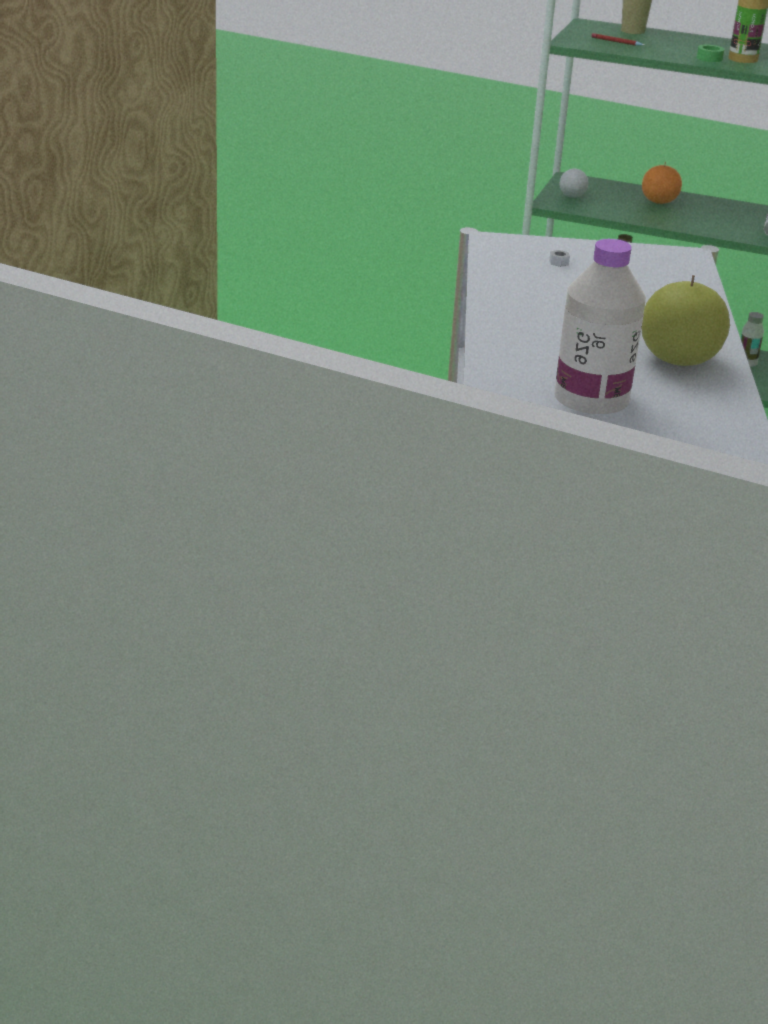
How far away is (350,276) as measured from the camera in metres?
4.182

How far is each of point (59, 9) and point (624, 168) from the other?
384.2 cm

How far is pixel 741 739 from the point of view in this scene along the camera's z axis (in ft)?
2.422

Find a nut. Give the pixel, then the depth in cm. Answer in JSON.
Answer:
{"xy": [559, 258], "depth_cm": 154.2}

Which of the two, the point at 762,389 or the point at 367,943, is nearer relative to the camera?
the point at 367,943

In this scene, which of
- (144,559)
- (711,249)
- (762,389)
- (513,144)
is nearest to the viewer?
(144,559)

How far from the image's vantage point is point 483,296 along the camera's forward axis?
57.86 inches

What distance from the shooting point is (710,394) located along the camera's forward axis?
1312mm

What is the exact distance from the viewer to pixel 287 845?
3.041 ft

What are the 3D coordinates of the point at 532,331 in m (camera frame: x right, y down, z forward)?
(0.141, -0.171, 1.405)

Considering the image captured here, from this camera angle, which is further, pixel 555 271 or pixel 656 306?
pixel 555 271

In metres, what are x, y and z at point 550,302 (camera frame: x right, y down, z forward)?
(0.165, -0.207, 1.466)

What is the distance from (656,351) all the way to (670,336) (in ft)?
0.085

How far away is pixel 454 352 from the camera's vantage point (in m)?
1.688

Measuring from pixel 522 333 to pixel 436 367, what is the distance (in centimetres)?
232.6

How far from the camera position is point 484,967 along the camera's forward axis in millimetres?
899

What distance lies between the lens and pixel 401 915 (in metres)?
0.910

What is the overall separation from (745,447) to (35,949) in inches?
27.13
